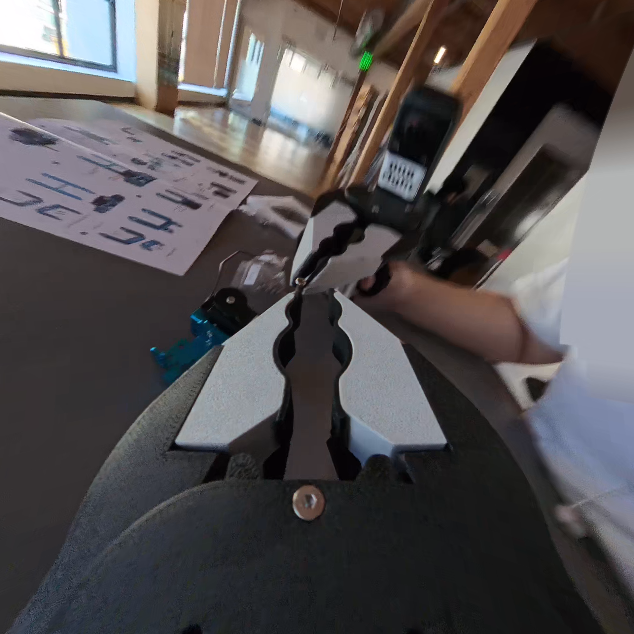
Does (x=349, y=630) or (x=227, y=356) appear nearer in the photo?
(x=349, y=630)

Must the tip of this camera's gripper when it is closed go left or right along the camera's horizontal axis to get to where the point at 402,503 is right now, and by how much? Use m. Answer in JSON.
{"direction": "right", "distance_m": 0.017}

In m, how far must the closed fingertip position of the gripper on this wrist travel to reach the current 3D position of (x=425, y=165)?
0.157

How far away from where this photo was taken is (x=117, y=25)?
412.0cm

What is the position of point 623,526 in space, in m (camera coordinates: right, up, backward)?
(0.232, -0.159, -0.201)

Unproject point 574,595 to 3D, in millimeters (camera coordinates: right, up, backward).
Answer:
(41, -45, -43)

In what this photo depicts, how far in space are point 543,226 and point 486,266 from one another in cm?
63.4

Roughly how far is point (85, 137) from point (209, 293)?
367 mm

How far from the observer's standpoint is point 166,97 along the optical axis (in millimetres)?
4725

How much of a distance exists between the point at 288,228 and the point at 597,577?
0.474 meters

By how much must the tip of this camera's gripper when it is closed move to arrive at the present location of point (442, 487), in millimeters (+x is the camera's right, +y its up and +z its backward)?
(27, -50, 97)

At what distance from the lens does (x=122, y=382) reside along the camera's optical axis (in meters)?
0.164

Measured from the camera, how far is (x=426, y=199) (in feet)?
9.827

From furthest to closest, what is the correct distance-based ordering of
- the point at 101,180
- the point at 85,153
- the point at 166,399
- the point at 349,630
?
the point at 85,153 → the point at 101,180 → the point at 166,399 → the point at 349,630

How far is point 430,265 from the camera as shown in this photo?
3151 millimetres

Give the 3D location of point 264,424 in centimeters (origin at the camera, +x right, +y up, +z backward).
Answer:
(-1.3, -2.8, -6.9)

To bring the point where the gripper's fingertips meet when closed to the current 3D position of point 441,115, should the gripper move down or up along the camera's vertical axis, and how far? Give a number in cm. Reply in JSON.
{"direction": "up", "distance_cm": 12.7}

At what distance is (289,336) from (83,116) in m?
0.640

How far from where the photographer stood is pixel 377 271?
0.195 meters

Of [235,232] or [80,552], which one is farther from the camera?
[235,232]

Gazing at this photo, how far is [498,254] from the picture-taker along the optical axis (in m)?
3.187

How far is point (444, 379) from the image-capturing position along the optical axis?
8.2 centimetres

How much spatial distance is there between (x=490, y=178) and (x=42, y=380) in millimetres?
4831

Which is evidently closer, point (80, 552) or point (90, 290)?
point (80, 552)

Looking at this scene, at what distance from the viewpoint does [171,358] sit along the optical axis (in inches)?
7.08

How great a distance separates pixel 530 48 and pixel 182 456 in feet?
16.333

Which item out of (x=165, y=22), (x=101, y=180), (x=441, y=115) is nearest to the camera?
(x=441, y=115)
